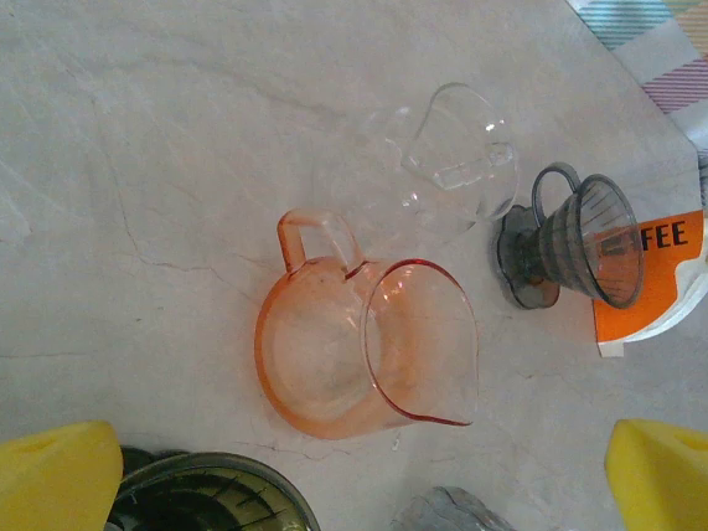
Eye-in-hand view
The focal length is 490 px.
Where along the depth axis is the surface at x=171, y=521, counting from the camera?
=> 19.1 cm
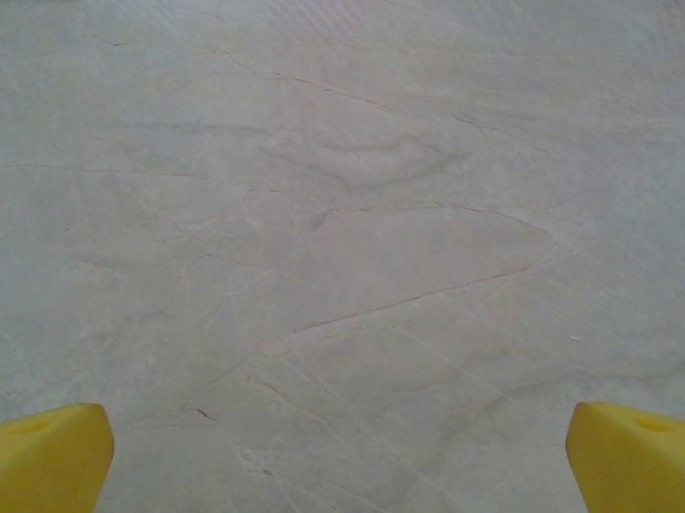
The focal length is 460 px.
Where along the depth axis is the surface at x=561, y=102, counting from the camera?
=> 25.6 cm
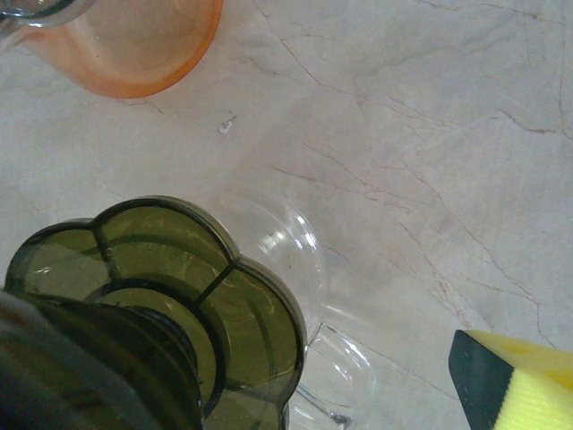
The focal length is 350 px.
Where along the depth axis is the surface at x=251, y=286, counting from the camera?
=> 9.4 cm
